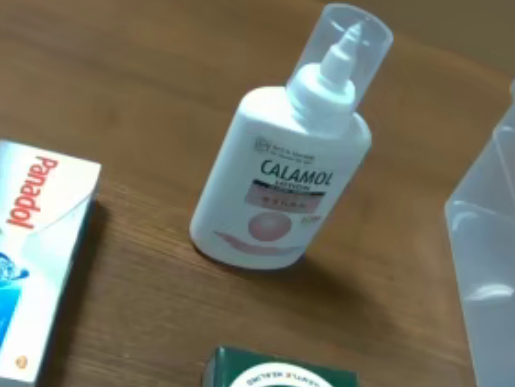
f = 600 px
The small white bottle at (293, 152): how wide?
2.4 inches.

